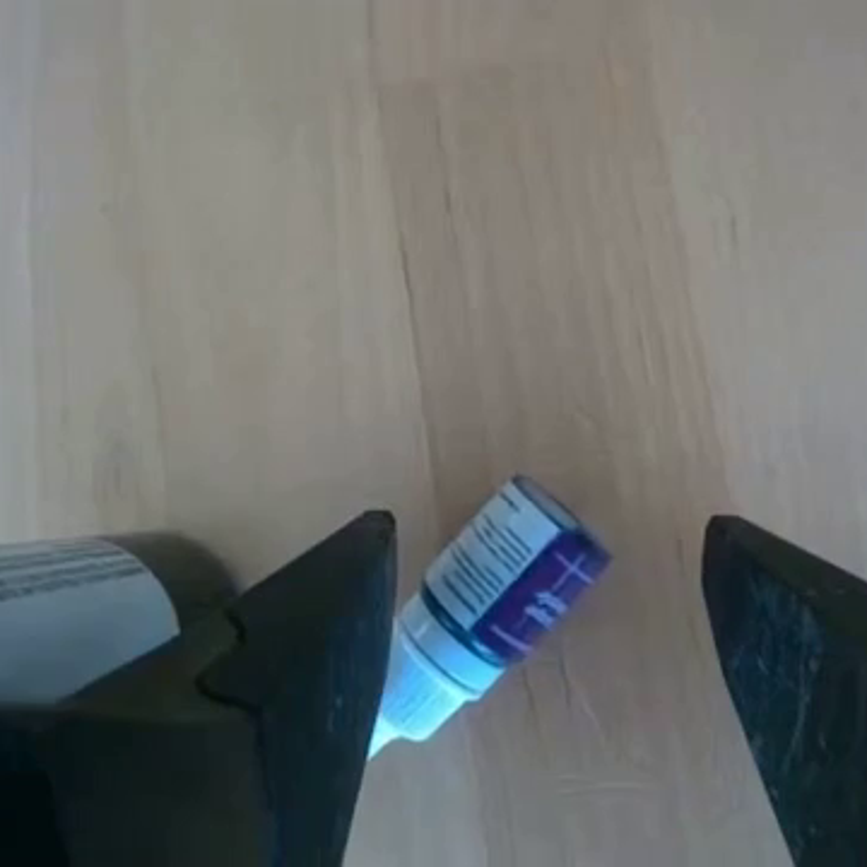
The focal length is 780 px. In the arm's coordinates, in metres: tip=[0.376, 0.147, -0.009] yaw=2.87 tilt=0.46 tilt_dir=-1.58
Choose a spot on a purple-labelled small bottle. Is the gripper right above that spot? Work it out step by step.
Purple-labelled small bottle: at (523, 557)
Where the gripper would land: (552, 568)
Offset right in the picture: about -0.003 m
Offset up in the picture: about 0.002 m
Picture right, in the arm's axes = (cos(yaw), sin(yaw)) = (cos(2.87), sin(2.87)) = (-0.963, 0.268)
Picture up, in the arm's axes = (-sin(yaw), cos(yaw)) = (-0.268, -0.963)
Move = offset right * picture right + offset up * picture up = -0.003 * (-0.963, 0.268) + 0.002 * (-0.268, -0.963) = (0.002, -0.003) m
New position = tip + move = (0.376, 0.147) + (0.002, -0.003) = (0.378, 0.144) m
Length of the move = sqrt(0.002^2 + (-0.003)^2) = 0.004 m
Lined up (within 0.02 m)? 0.004 < 0.02, so yes
